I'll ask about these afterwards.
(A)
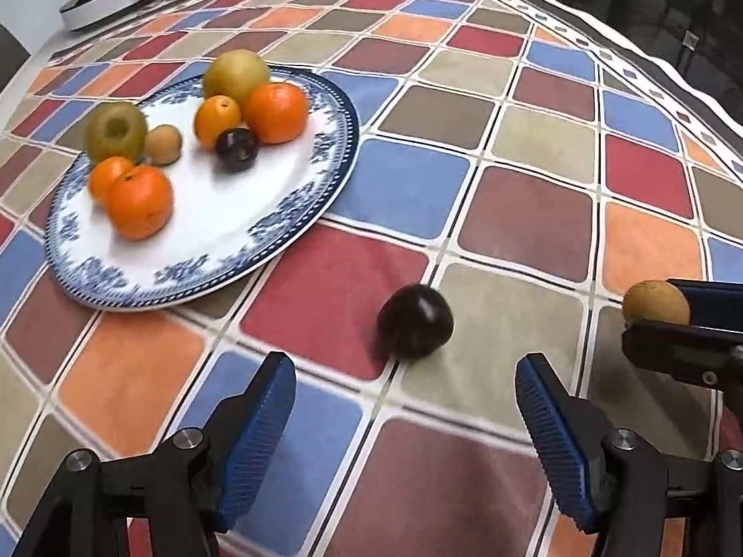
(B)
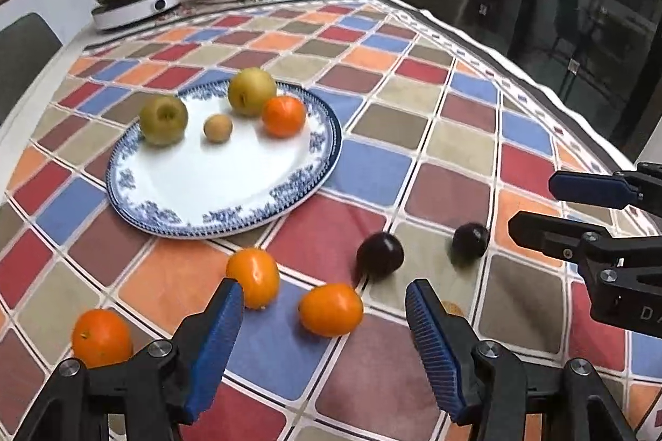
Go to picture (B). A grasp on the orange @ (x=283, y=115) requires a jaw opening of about 4.2 cm.
